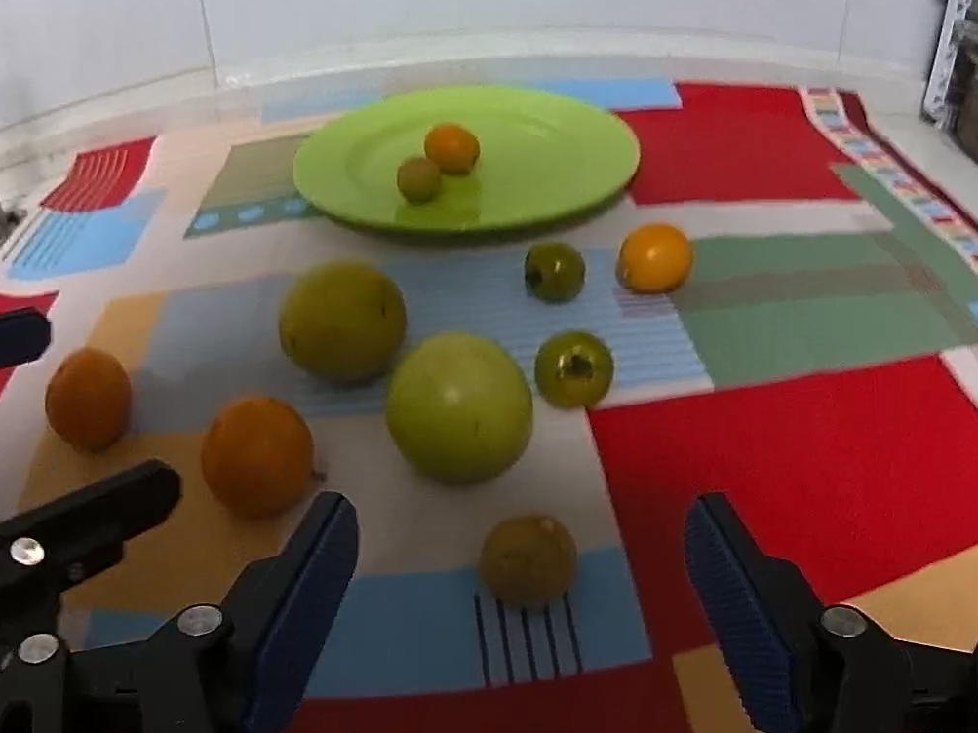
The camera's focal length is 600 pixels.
the depth move for the small yellowish fruit at <528, 559> to reach the green plate at <569, 155>, relative to the camera, is farther
the on-screen vertical direction for getting the small yellowish fruit at <528, 559> to the green plate at <569, 155> is up
